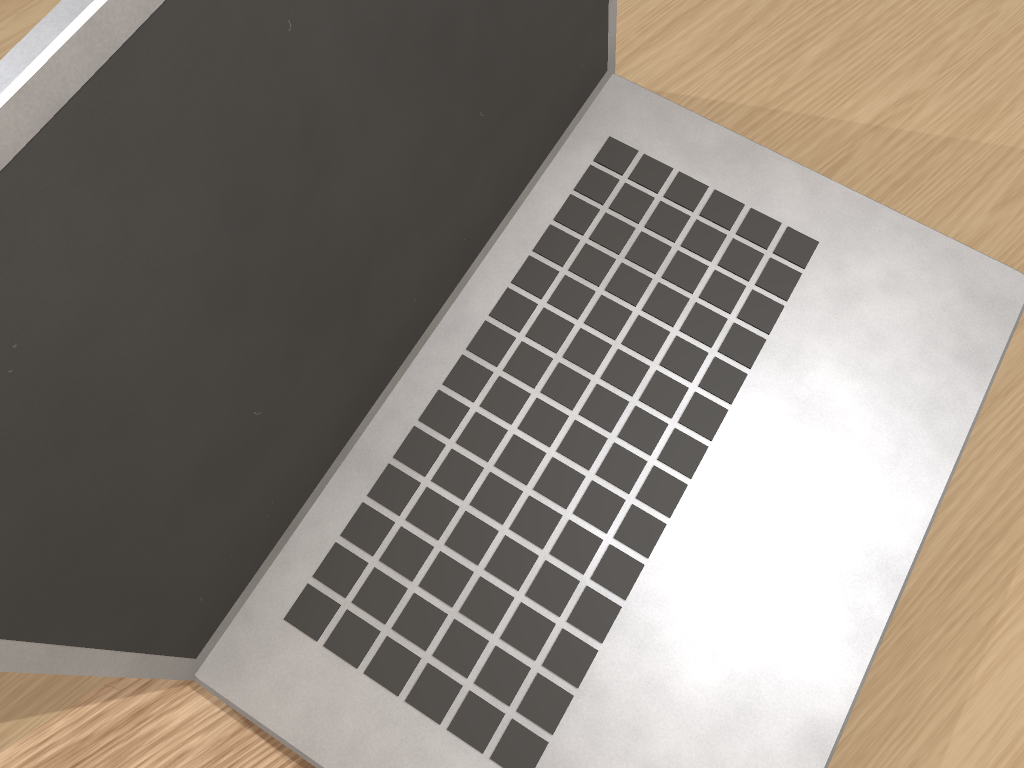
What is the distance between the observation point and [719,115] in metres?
0.39

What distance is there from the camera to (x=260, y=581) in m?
0.30

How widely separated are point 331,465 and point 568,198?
0.16 m

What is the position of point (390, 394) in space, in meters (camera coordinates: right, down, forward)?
(-0.052, 0.005, 0.329)

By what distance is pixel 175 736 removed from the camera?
297mm

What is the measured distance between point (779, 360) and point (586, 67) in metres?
0.16

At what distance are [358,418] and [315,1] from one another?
16.7 cm

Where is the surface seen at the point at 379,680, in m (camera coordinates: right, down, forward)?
(-0.051, 0.113, 0.291)

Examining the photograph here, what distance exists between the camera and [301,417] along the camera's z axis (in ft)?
0.89

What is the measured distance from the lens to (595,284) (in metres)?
0.35

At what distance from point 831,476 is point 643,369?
0.09 meters

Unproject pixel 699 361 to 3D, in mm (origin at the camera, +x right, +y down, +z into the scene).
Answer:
(82, -10, 334)

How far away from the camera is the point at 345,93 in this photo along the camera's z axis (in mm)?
211

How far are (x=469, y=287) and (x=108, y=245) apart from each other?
19.3 centimetres

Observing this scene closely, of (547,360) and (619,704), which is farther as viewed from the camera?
(547,360)

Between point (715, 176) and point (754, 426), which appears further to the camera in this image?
point (715, 176)

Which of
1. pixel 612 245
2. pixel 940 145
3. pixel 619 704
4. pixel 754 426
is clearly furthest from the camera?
pixel 940 145

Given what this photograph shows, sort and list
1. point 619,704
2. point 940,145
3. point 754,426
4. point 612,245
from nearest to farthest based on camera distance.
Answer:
point 619,704 < point 754,426 < point 612,245 < point 940,145

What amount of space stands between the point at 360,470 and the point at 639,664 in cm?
13.6

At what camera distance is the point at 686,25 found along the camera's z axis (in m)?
0.41

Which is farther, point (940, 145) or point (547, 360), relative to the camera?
point (940, 145)

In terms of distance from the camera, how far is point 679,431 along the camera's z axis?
0.32 metres

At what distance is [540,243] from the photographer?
352 mm
